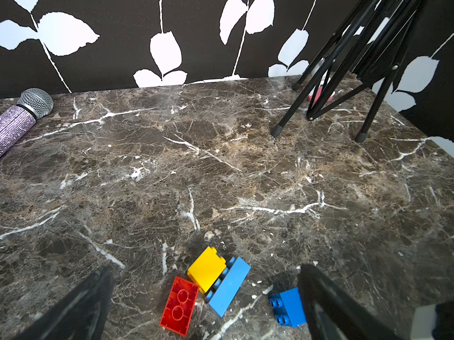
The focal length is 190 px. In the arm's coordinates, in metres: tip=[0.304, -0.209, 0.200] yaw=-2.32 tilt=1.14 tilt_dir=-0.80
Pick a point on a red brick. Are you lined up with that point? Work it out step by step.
Red brick: pixel (180, 306)
Going straight down, the gripper lands at: (187, 303)
Gap right in the image ≈ -0.009 m
Gap up in the image ≈ -0.002 m
Image right, in the arm's axes = (cos(yaw), sin(yaw)) = (cos(-2.32), sin(-2.32)) = (-0.681, -0.732)
Image up, in the arm's axes = (-sin(yaw), cos(yaw)) = (0.732, -0.681)
Move = gap right × image right + gap up × image up = -0.009 × (-0.681, -0.732) + (-0.002) × (0.732, -0.681) = (0.005, 0.008) m
Goal = tip + move = (0.304, -0.209) + (0.005, 0.008) = (0.309, -0.201) m
Distance to move = √(0.005² + 0.008²) = 0.009 m
Lined up (within 0.02 m)? 0.009 < 0.02, so yes
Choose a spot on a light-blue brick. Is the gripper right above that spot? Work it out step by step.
Light-blue brick: pixel (229, 286)
Going straight down, the gripper lands at: (187, 303)
Gap right in the image ≈ 0.049 m
Gap up in the image ≈ 0.015 m
Image right, in the arm's axes = (cos(yaw), sin(yaw)) = (cos(-2.32), sin(-2.32)) = (-0.681, -0.732)
Image up, in the arm's axes = (-sin(yaw), cos(yaw)) = (0.732, -0.681)
Move = gap right × image right + gap up × image up = 0.049 × (-0.681, -0.732) + 0.015 × (0.732, -0.681) = (-0.022, -0.046) m
Goal = tip + move = (0.304, -0.209) + (-0.022, -0.046) = (0.282, -0.255) m
Distance to move = √((-0.022)² + (-0.046)²) = 0.051 m
Lined up (within 0.02 m)? 0.051 ≥ 0.02, so no
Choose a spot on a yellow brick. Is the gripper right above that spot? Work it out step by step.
Yellow brick: pixel (206, 268)
Going straight down, the gripper lands at: (187, 303)
Gap right in the image ≈ 0.020 m
Gap up in the image ≈ 0.034 m
Image right, in the arm's axes = (cos(yaw), sin(yaw)) = (cos(-2.32), sin(-2.32)) = (-0.681, -0.732)
Image up, in the arm's axes = (-sin(yaw), cos(yaw)) = (0.732, -0.681)
Move = gap right × image right + gap up × image up = 0.020 × (-0.681, -0.732) + 0.034 × (0.732, -0.681) = (0.011, -0.038) m
Goal = tip + move = (0.304, -0.209) + (0.011, -0.038) = (0.315, -0.247) m
Distance to move = √(0.011² + (-0.038)²) = 0.040 m
Lined up (within 0.02 m)? 0.040 ≥ 0.02, so no
